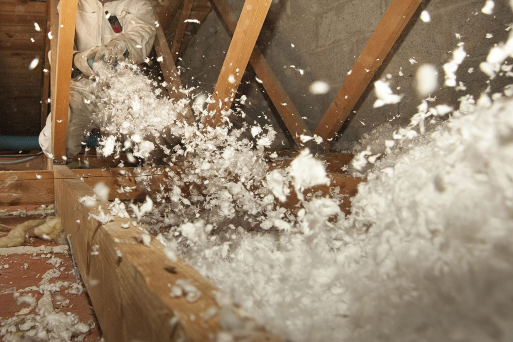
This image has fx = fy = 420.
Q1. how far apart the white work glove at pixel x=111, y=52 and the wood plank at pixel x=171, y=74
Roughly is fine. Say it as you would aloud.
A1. thirty-five centimetres

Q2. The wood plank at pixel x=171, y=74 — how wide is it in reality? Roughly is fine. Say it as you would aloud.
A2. nine centimetres

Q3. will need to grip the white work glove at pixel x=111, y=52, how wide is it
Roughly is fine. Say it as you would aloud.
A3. twelve centimetres

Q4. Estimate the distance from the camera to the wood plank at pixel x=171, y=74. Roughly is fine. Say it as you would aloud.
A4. two hundred fifty-one centimetres

